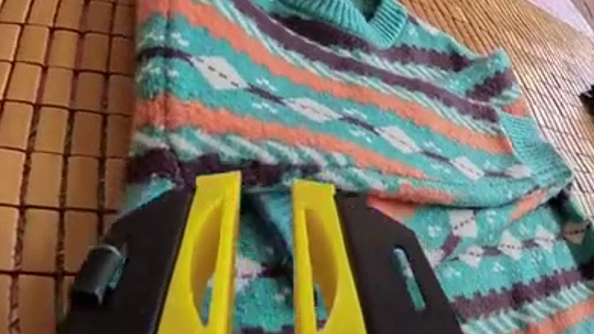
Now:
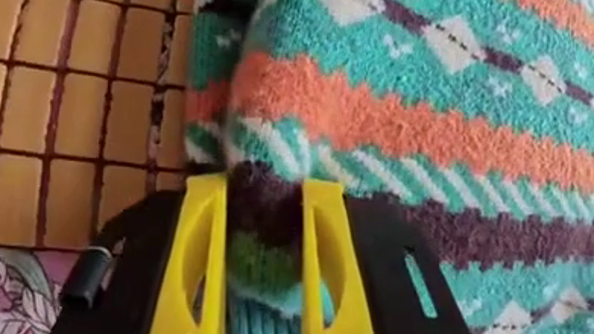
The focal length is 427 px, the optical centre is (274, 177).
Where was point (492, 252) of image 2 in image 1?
out of view
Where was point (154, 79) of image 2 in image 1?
out of view
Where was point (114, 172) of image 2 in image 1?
out of view
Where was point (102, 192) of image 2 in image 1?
out of view
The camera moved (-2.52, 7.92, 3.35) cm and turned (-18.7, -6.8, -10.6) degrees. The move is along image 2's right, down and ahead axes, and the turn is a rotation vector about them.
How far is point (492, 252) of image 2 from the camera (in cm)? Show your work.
Same point in image 1: out of view, so can't triangulate
Estimated depth ~ 19.6 cm
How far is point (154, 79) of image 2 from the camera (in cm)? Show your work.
Same point in image 1: out of view, so can't triangulate
Estimated depth ~ 18.8 cm
